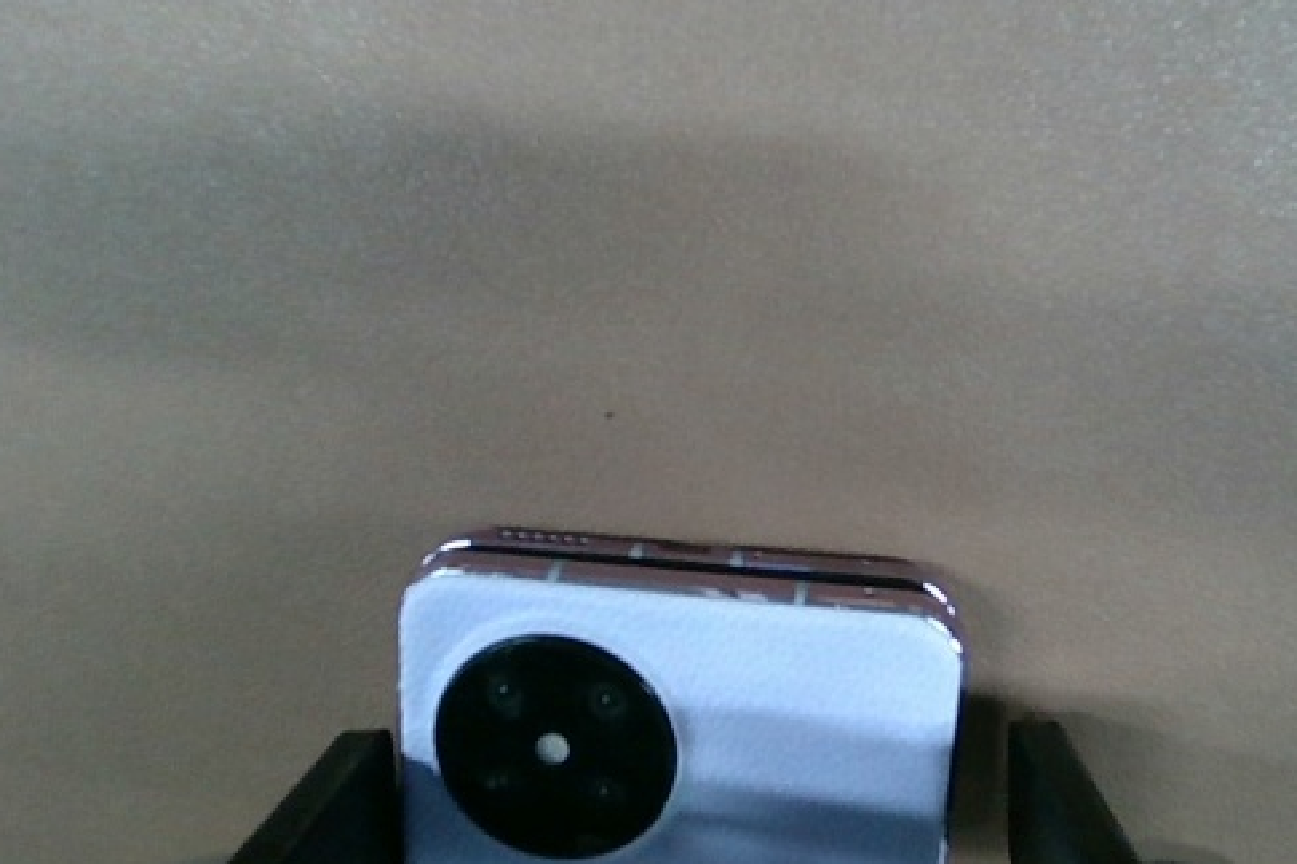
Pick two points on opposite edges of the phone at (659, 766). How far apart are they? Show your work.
Physical size: about 6.8 cm
Endpoints: (405, 766), (950, 766)
Size in pixels = 950 - 405 = 545 px
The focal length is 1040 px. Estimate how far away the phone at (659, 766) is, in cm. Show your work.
Depth = focal length * physical size / size in pixels = 1040 * 6.8 / 545 = 13.0 cm
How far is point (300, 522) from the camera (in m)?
0.144
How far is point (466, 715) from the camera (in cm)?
12.7
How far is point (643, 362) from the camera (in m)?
0.136
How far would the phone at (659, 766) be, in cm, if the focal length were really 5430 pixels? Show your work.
Depth = focal length * physical size / size in pixels = 5430 * 6.8 / 545 = 67.8 cm
